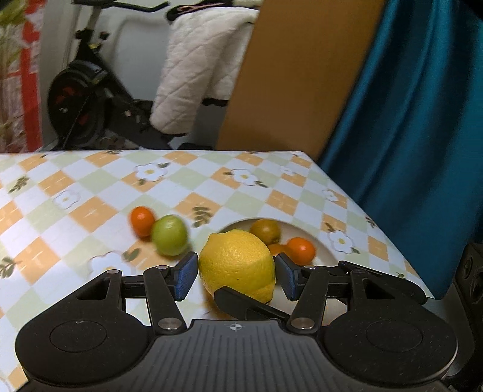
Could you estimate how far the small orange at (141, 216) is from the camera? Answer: 25.5 cm
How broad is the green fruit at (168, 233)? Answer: 4.0 cm
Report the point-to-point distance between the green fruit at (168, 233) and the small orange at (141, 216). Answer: 4.7 cm
